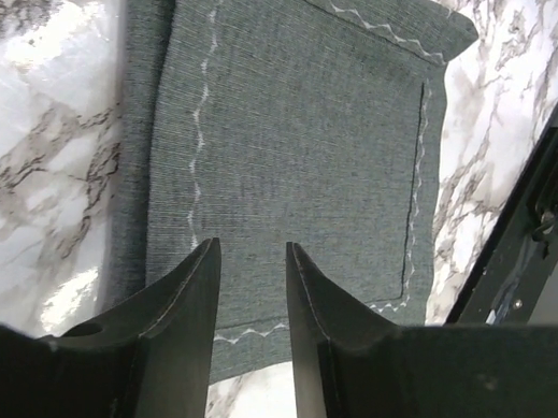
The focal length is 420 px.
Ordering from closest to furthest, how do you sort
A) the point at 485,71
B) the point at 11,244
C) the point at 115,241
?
the point at 11,244 → the point at 115,241 → the point at 485,71

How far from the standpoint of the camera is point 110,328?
74 millimetres

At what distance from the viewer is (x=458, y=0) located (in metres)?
0.33

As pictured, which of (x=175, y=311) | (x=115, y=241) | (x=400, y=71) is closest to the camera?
(x=175, y=311)

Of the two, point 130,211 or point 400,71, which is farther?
point 400,71

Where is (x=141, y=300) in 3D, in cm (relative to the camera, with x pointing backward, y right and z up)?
(-9.2, -3.0, -2.0)

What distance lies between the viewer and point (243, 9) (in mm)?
213

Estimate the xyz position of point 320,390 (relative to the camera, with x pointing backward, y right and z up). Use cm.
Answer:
(-5.2, 0.5, -2.2)

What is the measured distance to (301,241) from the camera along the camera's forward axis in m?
0.26

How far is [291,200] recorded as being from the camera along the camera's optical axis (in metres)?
0.25

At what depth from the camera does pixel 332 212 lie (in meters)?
0.27

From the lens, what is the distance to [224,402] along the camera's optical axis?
0.802 ft

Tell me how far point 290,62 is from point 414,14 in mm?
107

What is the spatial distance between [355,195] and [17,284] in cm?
19.9

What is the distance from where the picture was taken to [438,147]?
0.33 meters

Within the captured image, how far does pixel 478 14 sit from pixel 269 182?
25.8 cm

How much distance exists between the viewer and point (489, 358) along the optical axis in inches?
1.27

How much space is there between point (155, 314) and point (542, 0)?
49.9 cm

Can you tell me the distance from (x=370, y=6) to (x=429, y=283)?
0.710ft

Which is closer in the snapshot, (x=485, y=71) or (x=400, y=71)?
(x=400, y=71)

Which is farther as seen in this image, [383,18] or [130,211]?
[383,18]

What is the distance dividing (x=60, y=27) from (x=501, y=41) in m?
0.37

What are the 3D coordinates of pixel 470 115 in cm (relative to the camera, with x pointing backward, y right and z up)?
(-36.4, 16.5, 8.1)
